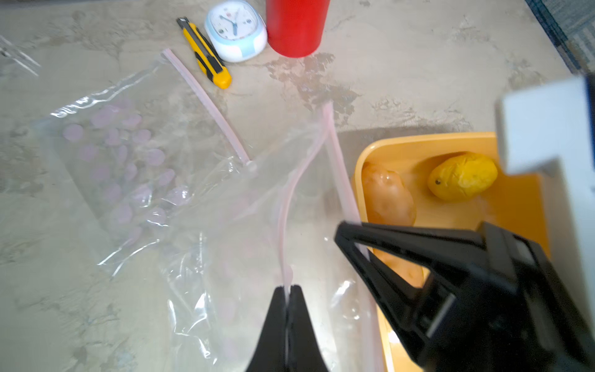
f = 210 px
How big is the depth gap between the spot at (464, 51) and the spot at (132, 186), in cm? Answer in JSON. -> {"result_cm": 11.7}
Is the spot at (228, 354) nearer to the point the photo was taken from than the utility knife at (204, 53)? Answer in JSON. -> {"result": true}
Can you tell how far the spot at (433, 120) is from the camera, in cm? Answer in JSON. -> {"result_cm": 36.6}
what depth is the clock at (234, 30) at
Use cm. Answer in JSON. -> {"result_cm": 35.1}
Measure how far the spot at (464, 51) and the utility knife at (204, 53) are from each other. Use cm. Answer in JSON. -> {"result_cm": 50.6}
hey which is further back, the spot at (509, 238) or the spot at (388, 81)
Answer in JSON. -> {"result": "spot at (388, 81)"}
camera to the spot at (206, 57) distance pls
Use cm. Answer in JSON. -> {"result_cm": 35.1}
